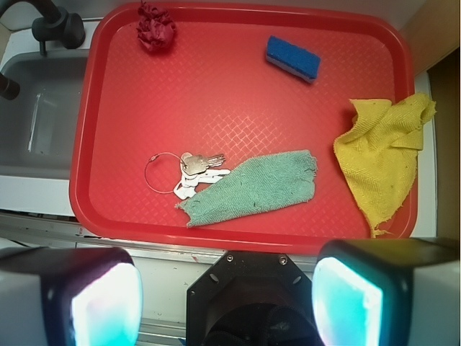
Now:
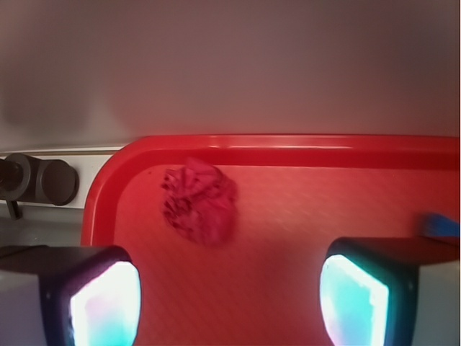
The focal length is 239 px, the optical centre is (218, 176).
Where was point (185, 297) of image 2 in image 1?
[142, 84]
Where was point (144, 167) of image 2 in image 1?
[126, 21]
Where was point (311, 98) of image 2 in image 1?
out of view
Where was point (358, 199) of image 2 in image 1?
[241, 40]
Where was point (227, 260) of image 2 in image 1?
[167, 66]
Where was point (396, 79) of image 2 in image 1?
out of view
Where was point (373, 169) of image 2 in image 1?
[252, 27]
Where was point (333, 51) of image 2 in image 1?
out of view
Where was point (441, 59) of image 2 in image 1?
out of view
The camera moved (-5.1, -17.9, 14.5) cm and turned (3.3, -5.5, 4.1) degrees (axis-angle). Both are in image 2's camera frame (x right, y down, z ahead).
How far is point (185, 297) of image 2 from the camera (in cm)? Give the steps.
Match in image 1: (142, 84)
Lens distortion: small
Corrected for the turn = (142, 84) rotated by (-3.3, 5.5, -4.1) degrees = (162, 106)
Disparity in y = 106 - 297 = -191 px
Pixels from centre = 106 - 176 = -70 px
Depth = (focal length × move down - pixels from centre × move ahead) / disparity = (239 × (-17.9) - (-70) × 14.5) / (-191) = (-4278.1 - (-1015)) / (-191) = -3263.1 / (-191) = 17.1 cm
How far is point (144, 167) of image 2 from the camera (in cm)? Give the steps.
Match in image 1: (126, 21)
Lens distortion: too large to triangulate
Depth by eye ≈ 19.0 cm
